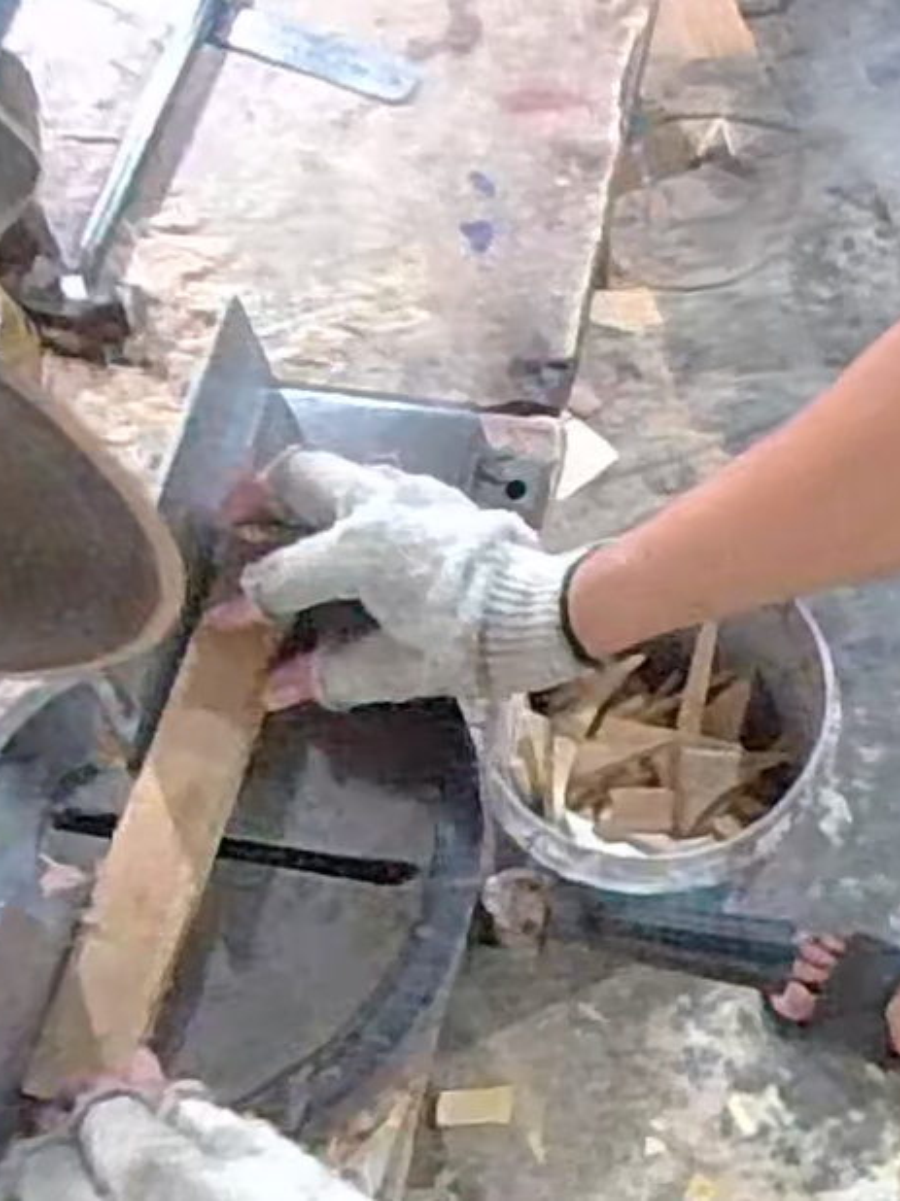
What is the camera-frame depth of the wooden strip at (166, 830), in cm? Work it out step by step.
Edges: (242, 624), (79, 1088)
Real size across the line of sight ≈ 18.9 cm
Size in pixels = sqrt((242 - 79)^2 + (1088 - 624)^2) = 492 px
Focal length ≈ 1420 px
Depth = focal length * real size / size in pixels = 1420 * 18.9 / 492 = 54.5 cm
